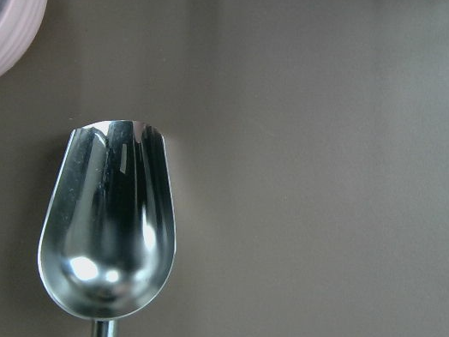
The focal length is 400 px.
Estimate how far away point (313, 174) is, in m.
0.318
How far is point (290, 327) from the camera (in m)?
0.320
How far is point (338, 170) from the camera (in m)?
0.318
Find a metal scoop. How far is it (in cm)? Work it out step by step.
Position in the image: (109, 225)
Edges: (41, 233), (172, 265)
Apparent size = √((172 − 41)² + (265 − 233)²) = 135 px
Real size ≈ 9.6 cm
Distance = focal length × real size / apparent size = 400 × 9.6 / 135 = 28.4 cm
